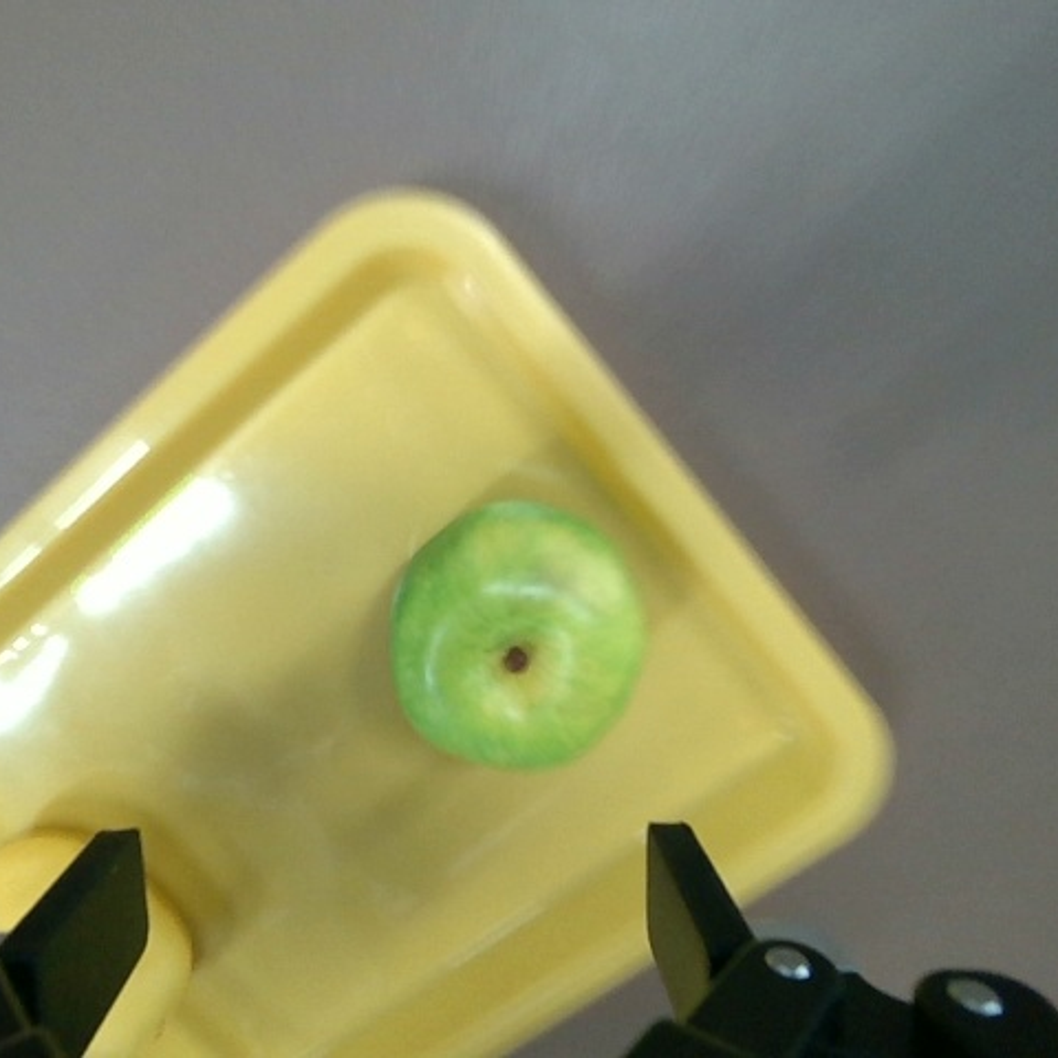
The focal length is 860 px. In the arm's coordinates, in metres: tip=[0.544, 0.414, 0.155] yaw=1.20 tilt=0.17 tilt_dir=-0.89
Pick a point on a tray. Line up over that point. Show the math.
Tray: pixel (155, 660)
Spot straight below the gripper: (436, 662)
Error right in the image ≈ -0.113 m
Error up in the image ≈ -0.029 m
Image right, in the arm's axes = (cos(yaw), sin(yaw)) = (cos(1.20), sin(1.20)) = (0.362, 0.932)
Image up, in the arm's axes = (-sin(yaw), cos(yaw)) = (-0.932, 0.362)
Move = error right · image right + error up · image up = -0.113 · (0.362, 0.932) + (-0.029) · (-0.932, 0.362) = (-0.014, -0.116) m
New position = tip + move = (0.544, 0.414) + (-0.014, -0.116) = (0.530, 0.298) m
Length of the move = √((-0.014)² + (-0.116)²) = 0.117 m
Lined up to begin with (within 0.02 m)? 0.117 ≥ 0.02, so no
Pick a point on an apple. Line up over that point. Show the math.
Apple: pixel (519, 627)
Spot straight below the gripper: (436, 662)
Error right in the image ≈ 0.023 m
Error up in the image ≈ 0.011 m
Image right, in the arm's axes = (cos(yaw), sin(yaw)) = (cos(1.20), sin(1.20)) = (0.362, 0.932)
Image up, in the arm's axes = (-sin(yaw), cos(yaw)) = (-0.932, 0.362)
Move = error right · image right + error up · image up = 0.023 · (0.362, 0.932) + 0.011 · (-0.932, 0.362) = (-0.002, 0.025) m
New position = tip + move = (0.544, 0.414) + (-0.002, 0.025) = (0.542, 0.439) m
Length of the move = √((-0.002)² + 0.025²) = 0.025 m
Lined up to begin with (within 0.02 m)? 0.025 ≥ 0.02, so no
